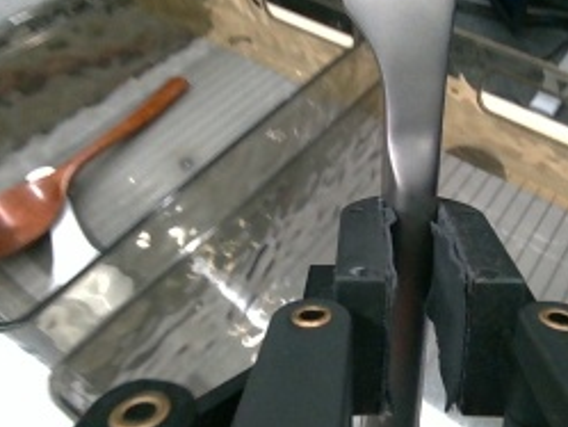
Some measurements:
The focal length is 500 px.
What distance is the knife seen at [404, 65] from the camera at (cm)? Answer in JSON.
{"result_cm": 8.3}

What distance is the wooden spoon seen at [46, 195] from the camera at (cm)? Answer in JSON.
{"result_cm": 30.5}

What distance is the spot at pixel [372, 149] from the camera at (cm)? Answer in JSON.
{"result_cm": 28.6}

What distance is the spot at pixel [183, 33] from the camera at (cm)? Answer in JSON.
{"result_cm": 39.3}

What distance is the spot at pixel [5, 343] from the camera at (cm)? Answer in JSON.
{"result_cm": 26.8}

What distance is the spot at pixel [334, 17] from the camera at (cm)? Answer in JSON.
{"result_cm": 32.8}

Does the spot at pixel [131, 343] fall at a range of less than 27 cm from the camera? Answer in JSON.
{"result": true}

